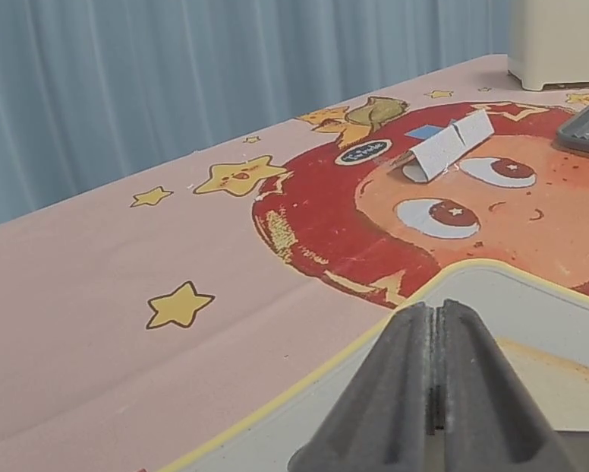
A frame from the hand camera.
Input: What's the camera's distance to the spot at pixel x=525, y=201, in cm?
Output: It's about 24.1 centimeters away.
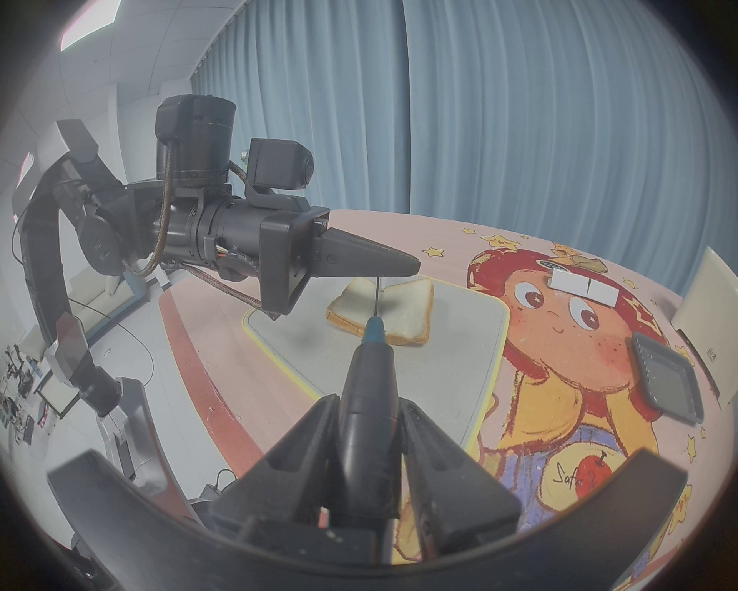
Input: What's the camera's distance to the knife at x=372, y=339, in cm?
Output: It's about 9.5 centimeters away.
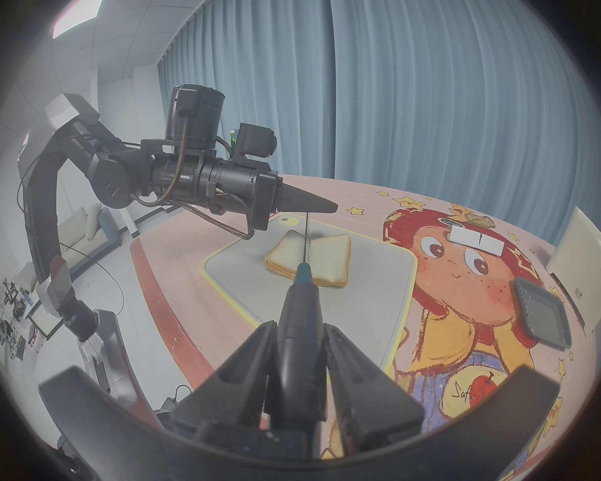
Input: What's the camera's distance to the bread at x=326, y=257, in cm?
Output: It's about 19.2 centimeters away.
